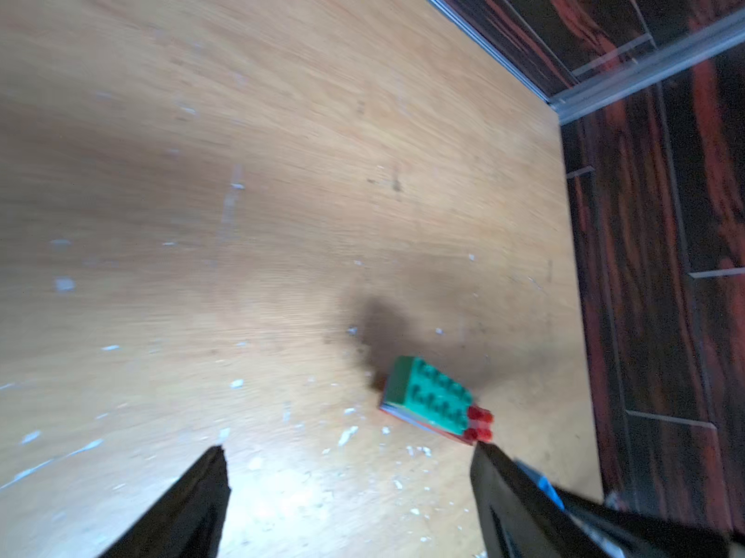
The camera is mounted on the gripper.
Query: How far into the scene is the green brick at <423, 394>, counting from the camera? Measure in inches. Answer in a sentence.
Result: In this image, the depth of the green brick at <423, 394> is roughly 8.2 inches.
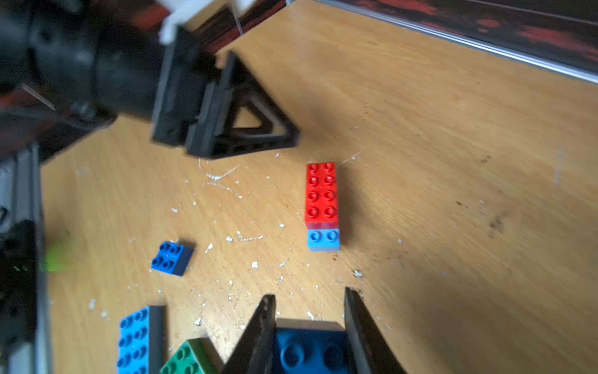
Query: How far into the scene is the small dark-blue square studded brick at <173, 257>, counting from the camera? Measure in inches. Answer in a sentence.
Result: In this image, the depth of the small dark-blue square studded brick at <173, 257> is roughly 9.8 inches.
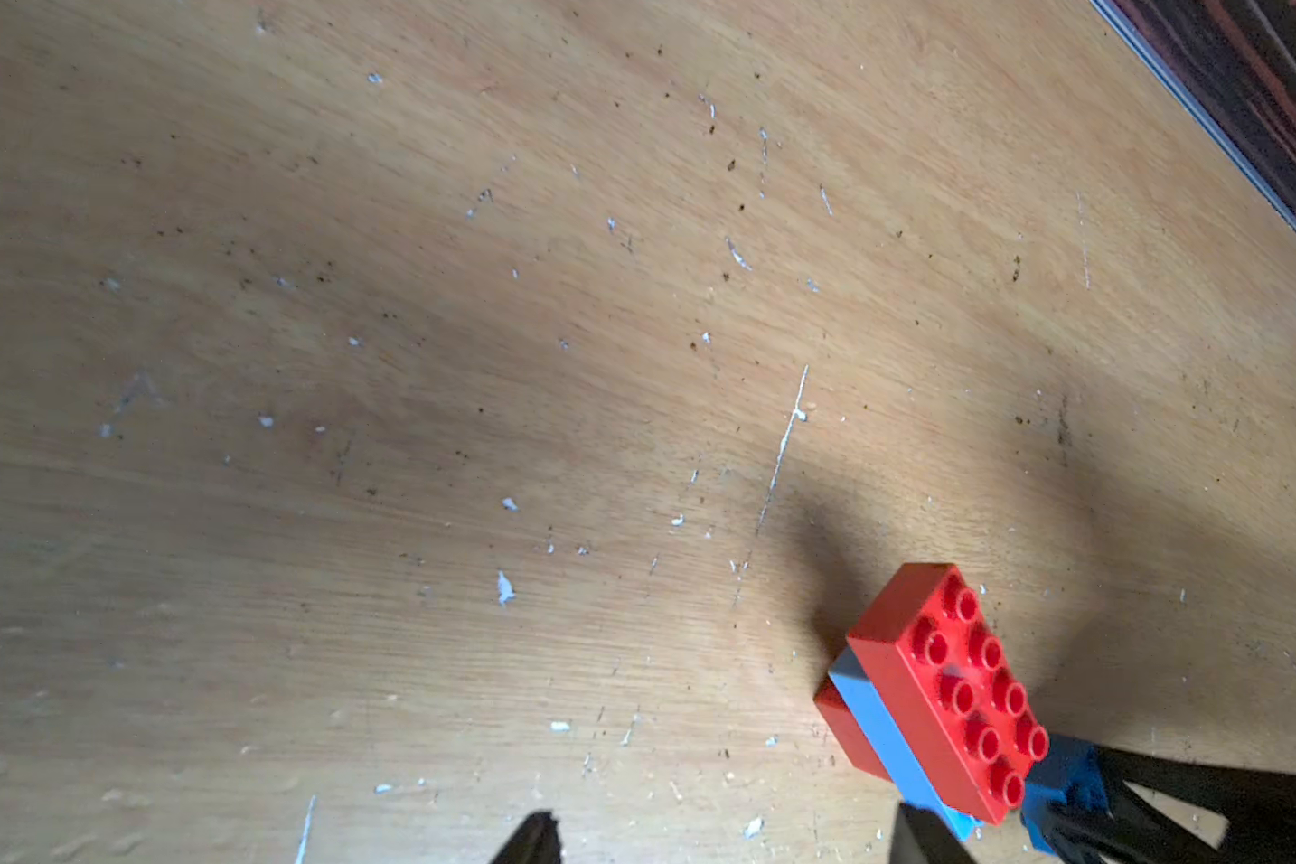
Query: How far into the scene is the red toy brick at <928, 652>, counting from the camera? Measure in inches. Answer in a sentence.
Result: In this image, the depth of the red toy brick at <928, 652> is roughly 6.2 inches.
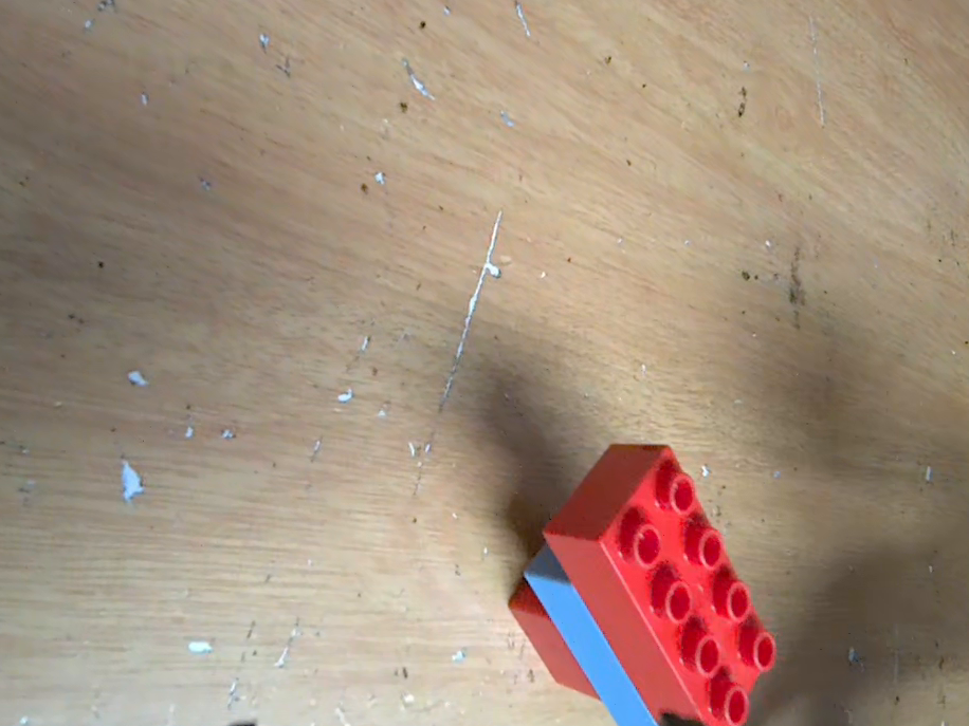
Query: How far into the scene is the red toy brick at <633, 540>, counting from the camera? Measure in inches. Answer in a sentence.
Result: In this image, the depth of the red toy brick at <633, 540> is roughly 6.2 inches.
